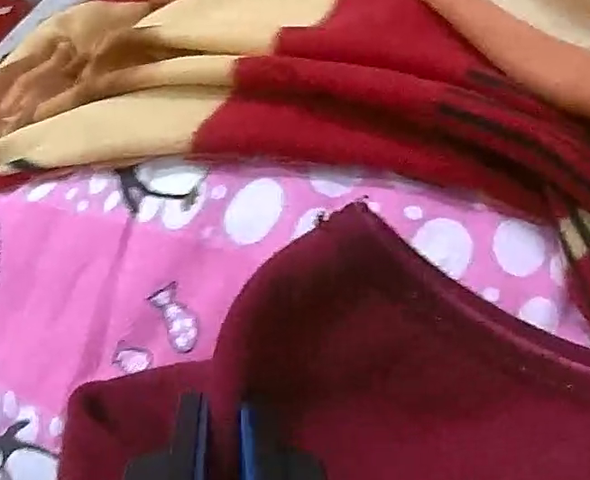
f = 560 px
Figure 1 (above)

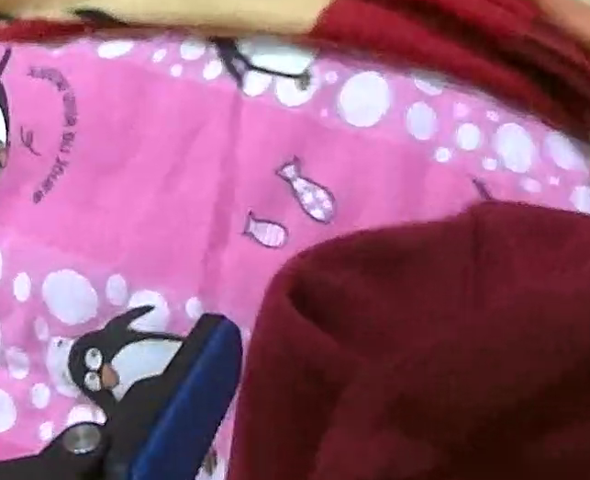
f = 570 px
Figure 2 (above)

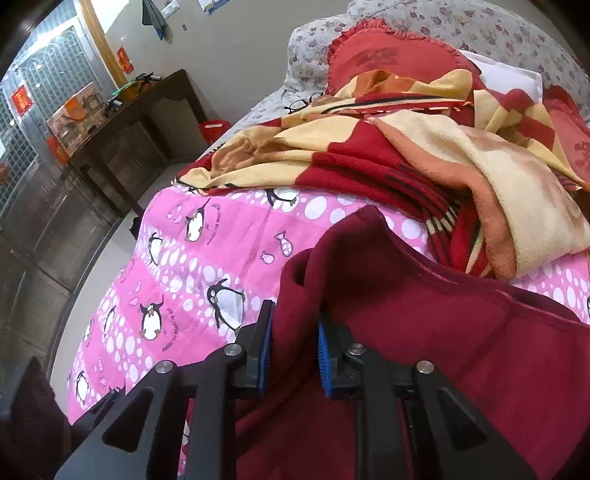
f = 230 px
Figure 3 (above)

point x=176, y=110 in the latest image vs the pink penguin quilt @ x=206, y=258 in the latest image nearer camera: the pink penguin quilt @ x=206, y=258 in the latest image
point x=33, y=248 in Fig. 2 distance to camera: 17.0 centimeters
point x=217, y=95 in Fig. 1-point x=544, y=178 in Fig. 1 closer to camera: point x=544, y=178 in Fig. 1
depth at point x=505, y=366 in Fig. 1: 11.9 centimeters
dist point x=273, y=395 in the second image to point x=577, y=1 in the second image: 21.2 centimeters
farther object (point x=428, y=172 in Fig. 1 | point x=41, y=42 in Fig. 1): point x=41, y=42 in Fig. 1
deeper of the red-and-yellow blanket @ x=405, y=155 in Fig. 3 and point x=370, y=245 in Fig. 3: the red-and-yellow blanket @ x=405, y=155 in Fig. 3
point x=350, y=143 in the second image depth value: 19.2 centimeters
